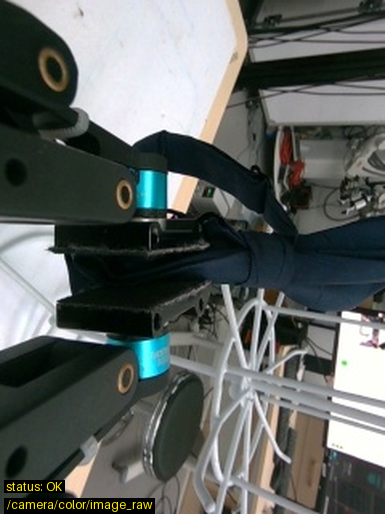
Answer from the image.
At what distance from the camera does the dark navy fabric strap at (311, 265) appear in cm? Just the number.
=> 12
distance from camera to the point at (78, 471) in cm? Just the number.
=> 41
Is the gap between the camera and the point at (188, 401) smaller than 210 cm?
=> Yep.
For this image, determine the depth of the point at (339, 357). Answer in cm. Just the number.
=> 157
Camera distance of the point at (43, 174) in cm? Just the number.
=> 5
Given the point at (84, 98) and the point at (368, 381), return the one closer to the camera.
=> point at (84, 98)
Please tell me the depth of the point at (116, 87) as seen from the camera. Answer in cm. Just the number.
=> 35
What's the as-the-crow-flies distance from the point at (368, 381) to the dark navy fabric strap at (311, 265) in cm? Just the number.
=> 162
